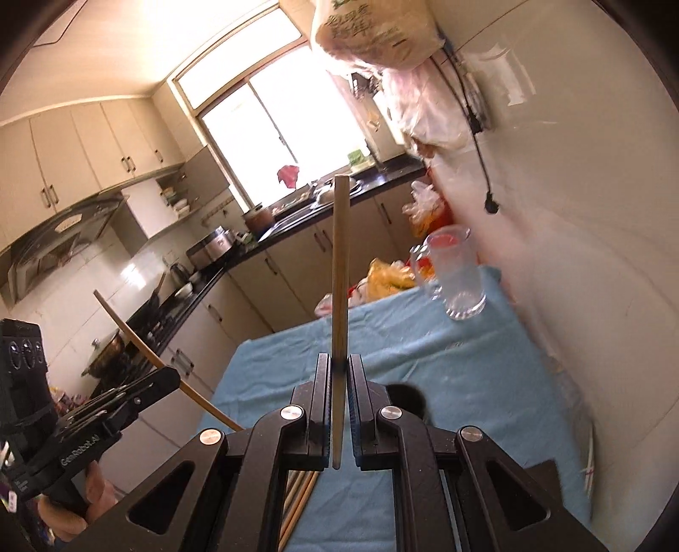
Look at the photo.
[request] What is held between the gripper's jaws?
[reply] The gripper is holding a thin wooden stick, which looks like a chopstick.
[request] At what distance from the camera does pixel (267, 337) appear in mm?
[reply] ~719 mm
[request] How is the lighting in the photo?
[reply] Bright, with an overexposed window
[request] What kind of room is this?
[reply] It is a kitchen with cabinets, a sink and a stove.
